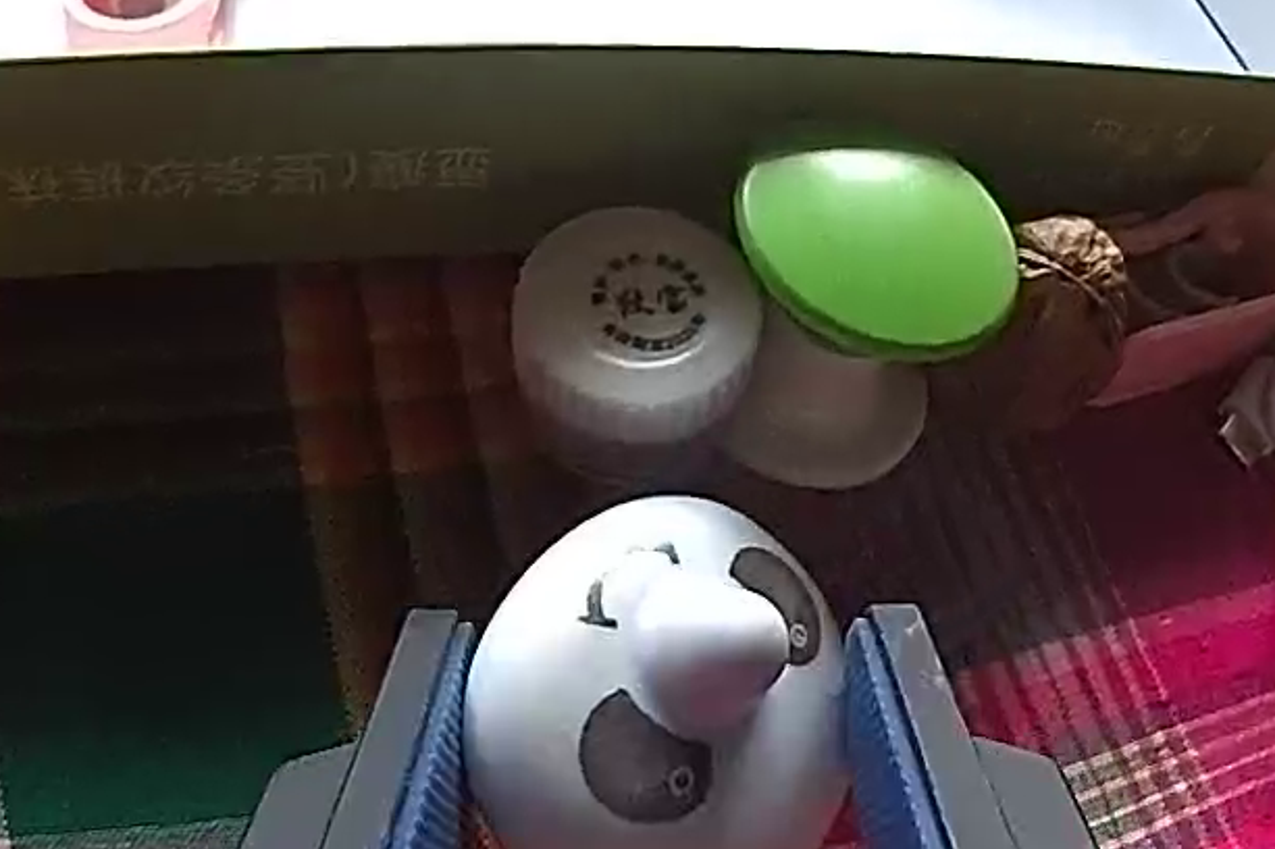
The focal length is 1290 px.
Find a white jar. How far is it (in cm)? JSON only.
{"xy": [639, 323], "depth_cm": 13.4}
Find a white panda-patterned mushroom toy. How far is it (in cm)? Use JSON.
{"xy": [660, 739], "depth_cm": 10.8}
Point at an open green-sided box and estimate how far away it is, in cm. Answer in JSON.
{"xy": [577, 136], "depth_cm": 14.3}
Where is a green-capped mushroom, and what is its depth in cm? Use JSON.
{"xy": [878, 250], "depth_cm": 13.5}
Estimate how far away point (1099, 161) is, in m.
0.17
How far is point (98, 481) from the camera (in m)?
0.13
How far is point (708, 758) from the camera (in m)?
0.11
